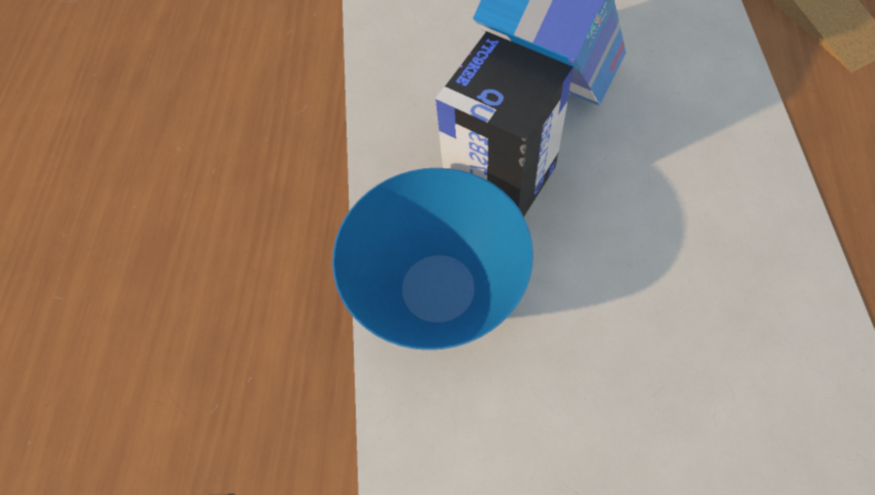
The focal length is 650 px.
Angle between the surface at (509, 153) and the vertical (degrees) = 0
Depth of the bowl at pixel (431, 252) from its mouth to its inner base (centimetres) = 5.2
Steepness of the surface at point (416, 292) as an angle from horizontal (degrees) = 0
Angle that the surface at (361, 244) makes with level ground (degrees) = 60
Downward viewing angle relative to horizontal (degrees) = 64
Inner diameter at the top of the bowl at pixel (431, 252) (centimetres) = 10.9
